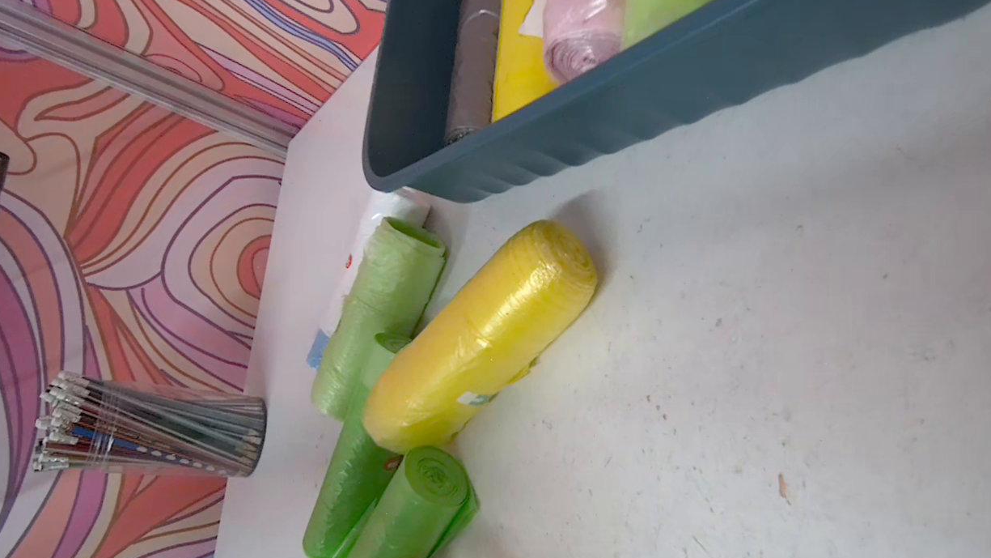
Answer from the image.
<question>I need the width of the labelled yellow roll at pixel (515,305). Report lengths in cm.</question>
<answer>5.2</answer>
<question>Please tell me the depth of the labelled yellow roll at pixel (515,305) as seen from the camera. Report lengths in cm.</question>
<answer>26.1</answer>
